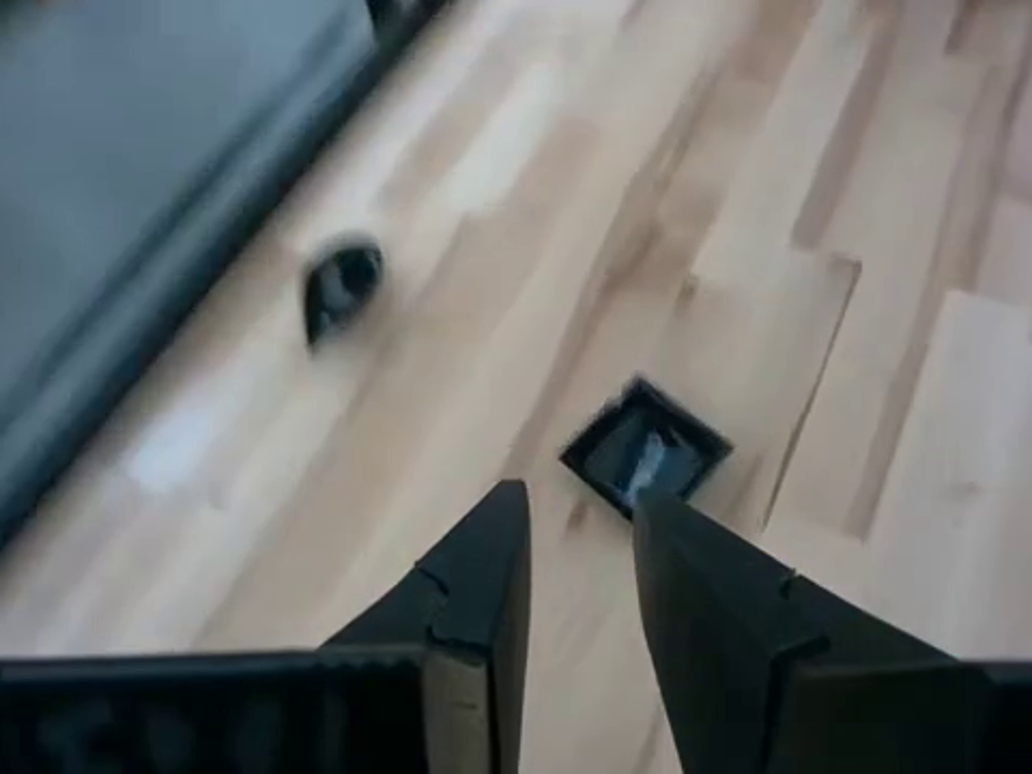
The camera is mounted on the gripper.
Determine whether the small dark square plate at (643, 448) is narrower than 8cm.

yes

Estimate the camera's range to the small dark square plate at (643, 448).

about 13.8in

